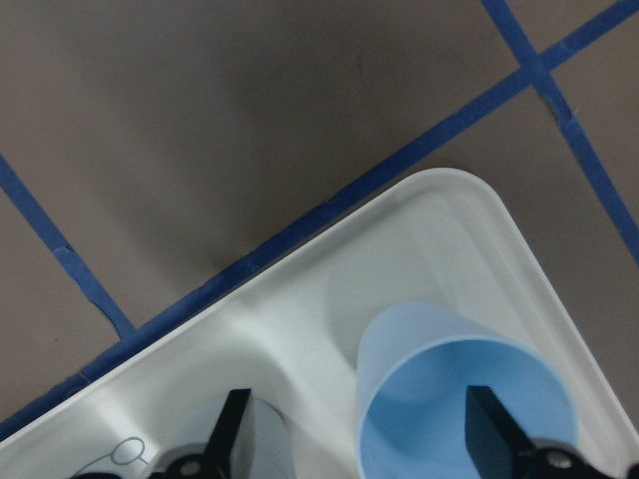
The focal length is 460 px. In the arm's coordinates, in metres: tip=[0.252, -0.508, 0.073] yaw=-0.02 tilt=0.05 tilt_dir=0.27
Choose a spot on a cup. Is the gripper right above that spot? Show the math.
Cup: pixel (424, 399)
Going straight down, the gripper lands at: (358, 407)
Error right in the image ≈ 0.042 m
Error up in the image ≈ -0.030 m
Image right, in the arm's axes = (cos(yaw), sin(yaw)) = (cos(-0.02), sin(-0.02)) = (1.000, -0.020)
Image up, in the arm's axes = (-sin(yaw), cos(yaw)) = (0.020, 1.000)
Move = error right * image right + error up * image up = 0.042 * (1.000, -0.020) + (-0.030) * (0.020, 1.000) = (0.041, -0.031) m
Goal = tip + move = (0.252, -0.508) + (0.041, -0.031) = (0.293, -0.539) m
Length of the move = sqrt(0.041^2 + (-0.031)^2) = 0.051 m
Lined up (within 0.02 m)? 0.051 >= 0.02, so no
